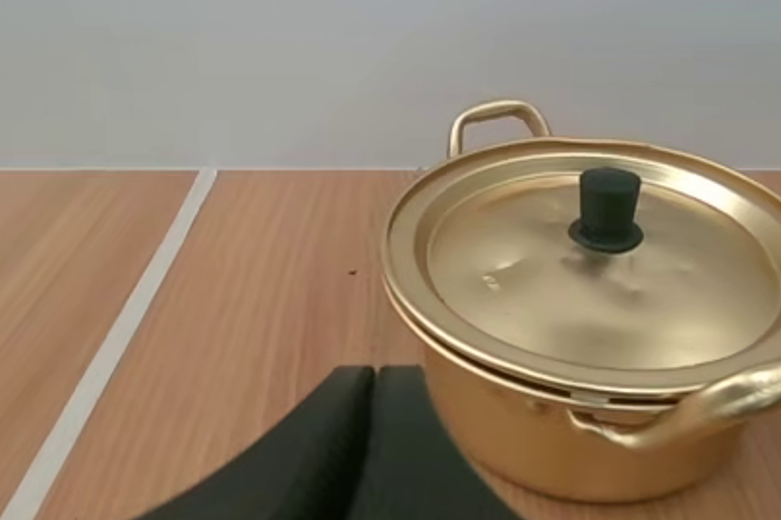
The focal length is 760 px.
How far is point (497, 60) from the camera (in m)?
0.466
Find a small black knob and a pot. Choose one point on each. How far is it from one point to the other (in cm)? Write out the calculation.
Small black knob: pixel (607, 231), depth ≈ 27.8 cm
Pot: pixel (611, 300), depth ≈ 25.8 cm
Offset in the image plane ≈ 2.3 cm
Depth offset = 27.8 - 25.8 = 2.0 cm
Total distance = sqrt(offset in the image plane^2 + depth offset^2) = sqrt(2.3^2 + 2.0^2) = 3.0 cm
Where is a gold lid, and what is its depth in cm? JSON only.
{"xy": [727, 285], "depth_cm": 27.0}
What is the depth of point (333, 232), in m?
0.435
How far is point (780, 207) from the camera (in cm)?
31.4
